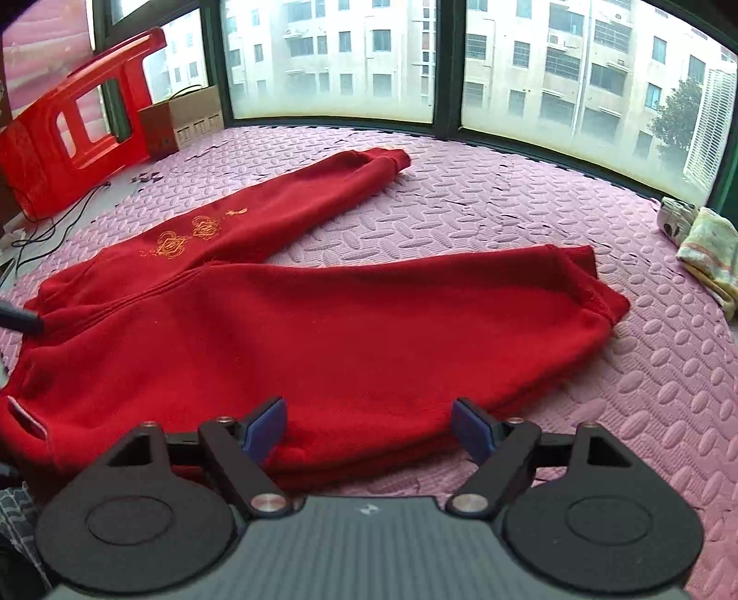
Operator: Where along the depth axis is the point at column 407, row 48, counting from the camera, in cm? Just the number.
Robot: 51.9
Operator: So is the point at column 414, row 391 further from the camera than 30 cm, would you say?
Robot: no
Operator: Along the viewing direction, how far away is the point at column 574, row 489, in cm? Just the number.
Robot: 5.2
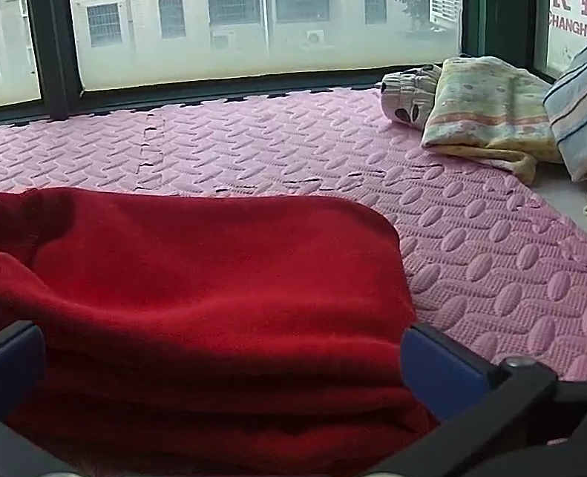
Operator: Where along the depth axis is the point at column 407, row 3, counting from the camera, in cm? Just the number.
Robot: 73.4
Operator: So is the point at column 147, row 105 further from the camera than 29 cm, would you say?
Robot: yes
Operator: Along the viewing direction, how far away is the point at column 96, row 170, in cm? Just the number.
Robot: 49.5
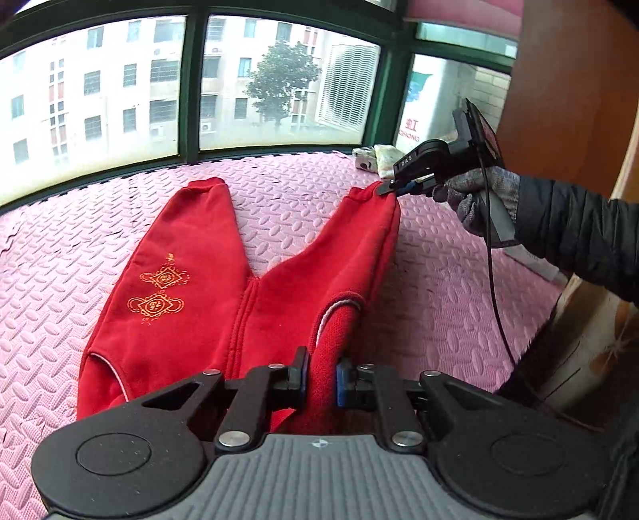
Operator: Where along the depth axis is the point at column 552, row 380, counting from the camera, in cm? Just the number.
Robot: 39.6
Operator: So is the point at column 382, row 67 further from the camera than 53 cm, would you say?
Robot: yes
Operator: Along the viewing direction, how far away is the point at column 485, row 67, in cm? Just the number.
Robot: 56.1
